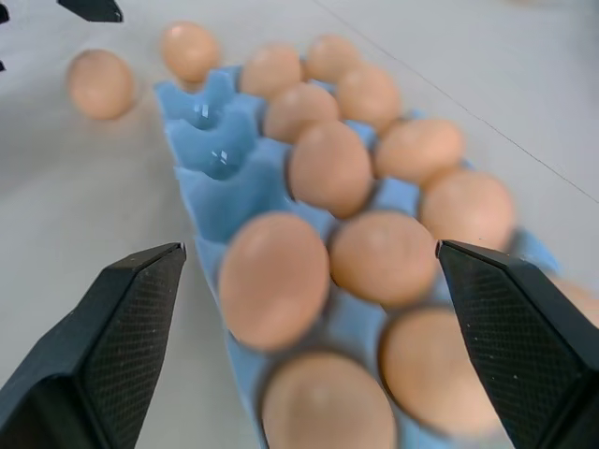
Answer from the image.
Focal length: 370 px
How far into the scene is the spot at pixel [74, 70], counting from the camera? 231 mm.
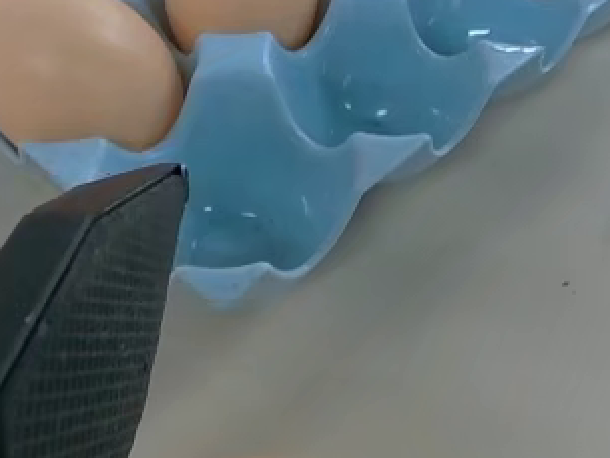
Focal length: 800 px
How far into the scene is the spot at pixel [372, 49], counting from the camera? 185 mm.
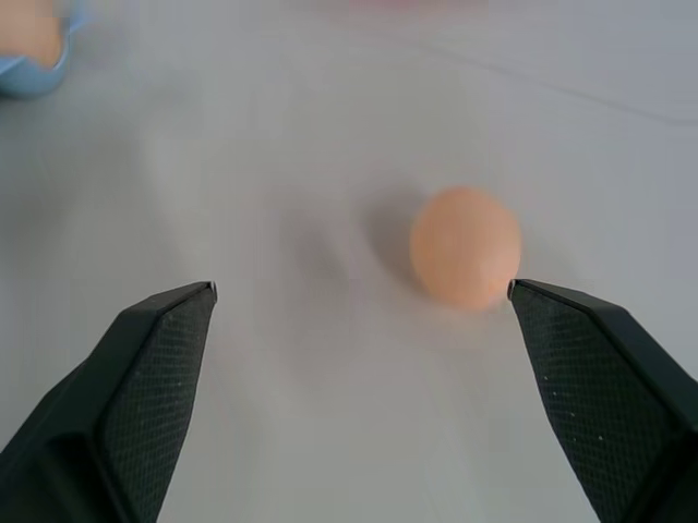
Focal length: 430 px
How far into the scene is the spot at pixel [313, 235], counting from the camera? 199 mm.
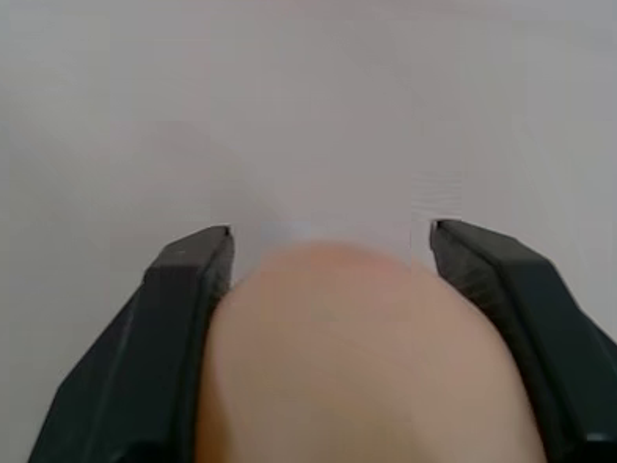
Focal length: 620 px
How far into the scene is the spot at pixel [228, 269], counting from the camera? 87 mm.
